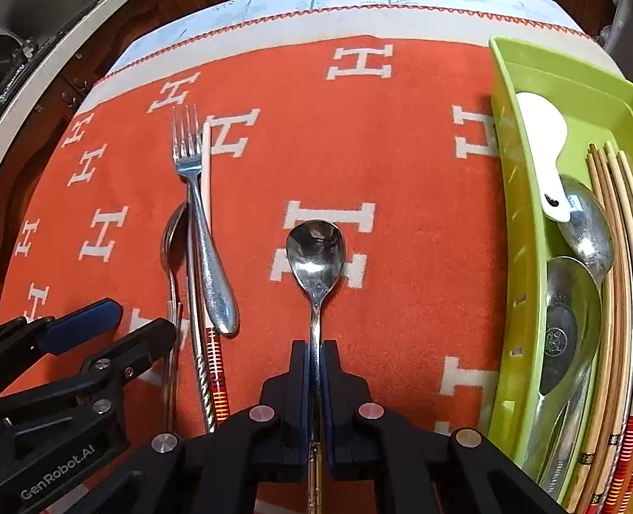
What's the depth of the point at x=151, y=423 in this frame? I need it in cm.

Its depth is about 14.0 cm.

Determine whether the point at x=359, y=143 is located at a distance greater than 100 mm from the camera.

Yes.

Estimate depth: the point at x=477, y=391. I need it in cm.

Estimated at 11.4 cm.

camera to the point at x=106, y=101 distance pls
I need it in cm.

About 29.4 cm from the camera.

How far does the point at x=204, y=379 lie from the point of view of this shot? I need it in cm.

Approximately 13.8 cm.

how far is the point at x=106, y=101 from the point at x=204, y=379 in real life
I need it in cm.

36.7 cm

